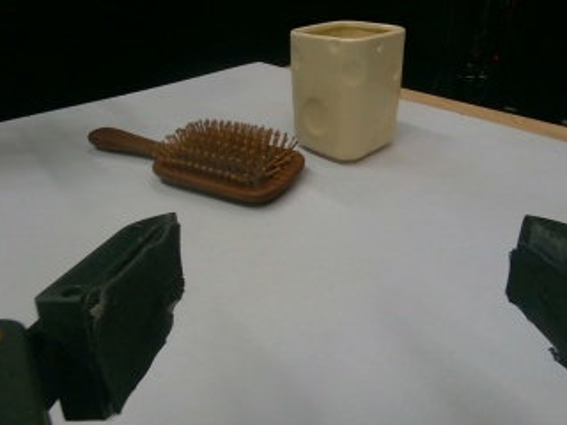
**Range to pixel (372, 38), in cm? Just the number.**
29.6

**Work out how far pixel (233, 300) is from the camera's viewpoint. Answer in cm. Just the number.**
22.8

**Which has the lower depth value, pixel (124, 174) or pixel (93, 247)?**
pixel (93, 247)

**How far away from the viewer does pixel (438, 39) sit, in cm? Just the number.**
147.7

